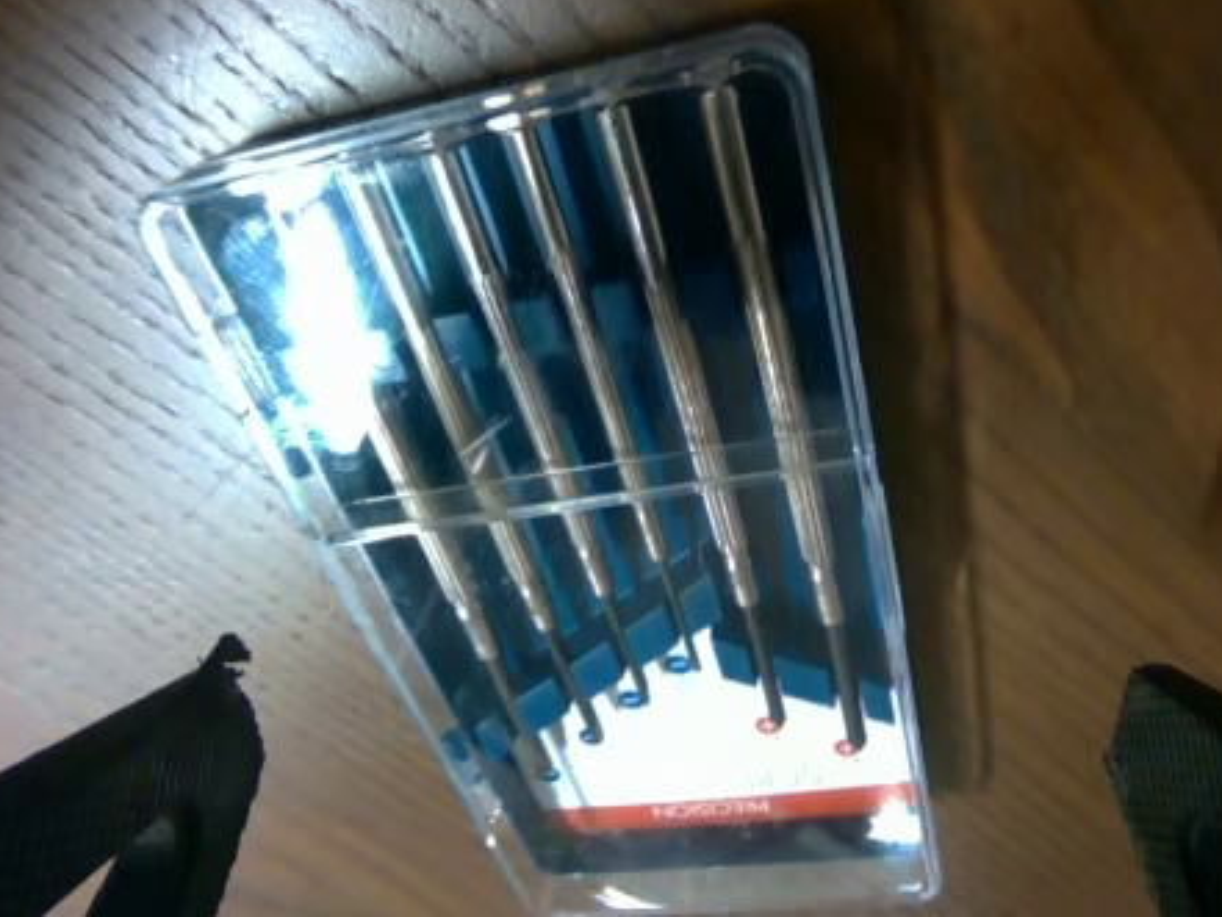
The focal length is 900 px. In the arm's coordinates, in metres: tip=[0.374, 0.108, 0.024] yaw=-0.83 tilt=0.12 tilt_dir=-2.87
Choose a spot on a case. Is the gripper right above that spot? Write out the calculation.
Case: pixel (508, 278)
Spot straight below the gripper: (689, 538)
Offset right in the image ~ -0.022 m
Offset up in the image ~ 0.038 m
Image right, in the arm's axes = (cos(yaw), sin(yaw)) = (cos(-0.83), sin(-0.83)) = (0.675, -0.738)
Image up, in the arm's axes = (-sin(yaw), cos(yaw)) = (0.738, 0.675)
Move = offset right * image right + offset up * image up = -0.022 * (0.675, -0.738) + 0.038 * (0.738, 0.675) = (0.013, 0.042) m
Goal = tip + move = (0.374, 0.108) + (0.013, 0.042) = (0.387, 0.150) m
Length of the move = sqrt(0.013**2 + 0.042**2) = 0.044 m
Lined up (within 0.02 m)? 0.044 >= 0.02, so no
